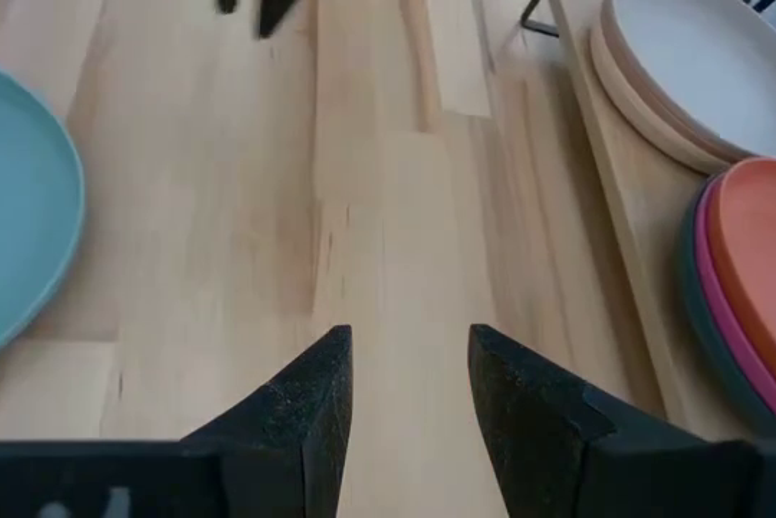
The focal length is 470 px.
the pale pink plate near [630, 95] sideways distance from gripper = Right by 0.161 metres.
hand lateral shift for the dark teal plate near [693, 312] = Right by 0.155 metres.
the pale pink plate near [630, 95] up/down from approach axis (gripper frame) = Up by 0.051 metres.
measured fingertip distance to the magenta plate near [716, 294] = 0.194 metres.
the dark teal plate near [693, 312] camera distance = 0.238 metres.
